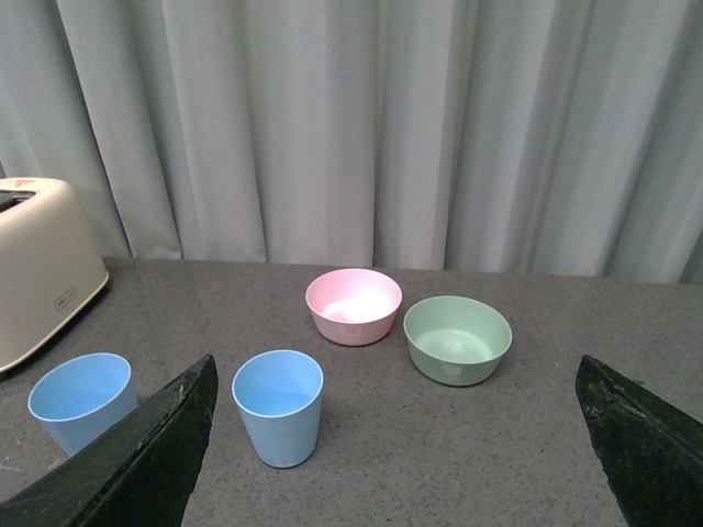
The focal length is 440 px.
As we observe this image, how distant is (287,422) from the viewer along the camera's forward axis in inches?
13.52

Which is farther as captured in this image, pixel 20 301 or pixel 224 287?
pixel 224 287

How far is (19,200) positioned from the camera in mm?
519

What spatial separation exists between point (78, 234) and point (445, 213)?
1.647 ft

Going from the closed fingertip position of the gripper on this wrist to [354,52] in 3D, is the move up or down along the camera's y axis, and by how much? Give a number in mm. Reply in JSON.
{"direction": "up", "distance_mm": 287}

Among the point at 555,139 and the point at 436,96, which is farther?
the point at 555,139

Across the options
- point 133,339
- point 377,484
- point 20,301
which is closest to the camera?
point 377,484

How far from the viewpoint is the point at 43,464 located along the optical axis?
0.393 meters

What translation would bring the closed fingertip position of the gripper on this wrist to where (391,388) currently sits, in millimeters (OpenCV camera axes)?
(34, 105, 367)

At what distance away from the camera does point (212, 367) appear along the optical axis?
0.098 m

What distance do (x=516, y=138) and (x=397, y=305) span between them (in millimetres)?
285

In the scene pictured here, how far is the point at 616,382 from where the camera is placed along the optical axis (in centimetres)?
8.7

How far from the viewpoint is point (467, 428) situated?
42.3 cm

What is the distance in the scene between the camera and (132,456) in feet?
0.223

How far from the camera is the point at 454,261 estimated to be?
28.21 inches

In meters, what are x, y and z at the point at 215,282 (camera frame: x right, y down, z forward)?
(-0.203, 0.021, 0.651)

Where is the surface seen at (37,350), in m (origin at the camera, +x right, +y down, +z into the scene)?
(-0.381, 0.100, 0.525)

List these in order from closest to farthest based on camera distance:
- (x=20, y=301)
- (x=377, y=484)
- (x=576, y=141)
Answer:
(x=377, y=484)
(x=20, y=301)
(x=576, y=141)

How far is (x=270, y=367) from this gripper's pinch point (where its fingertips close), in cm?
31.6

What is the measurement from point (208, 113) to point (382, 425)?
439 millimetres

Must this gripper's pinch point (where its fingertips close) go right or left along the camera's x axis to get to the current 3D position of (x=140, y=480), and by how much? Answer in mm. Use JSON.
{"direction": "left", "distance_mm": 42}

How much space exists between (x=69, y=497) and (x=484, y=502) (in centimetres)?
37.1

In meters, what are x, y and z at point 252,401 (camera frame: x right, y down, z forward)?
(-0.088, 0.117, 0.385)

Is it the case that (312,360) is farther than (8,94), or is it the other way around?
(8,94)

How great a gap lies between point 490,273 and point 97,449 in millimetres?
658

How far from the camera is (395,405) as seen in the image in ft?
1.466

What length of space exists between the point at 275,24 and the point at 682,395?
24.66 inches
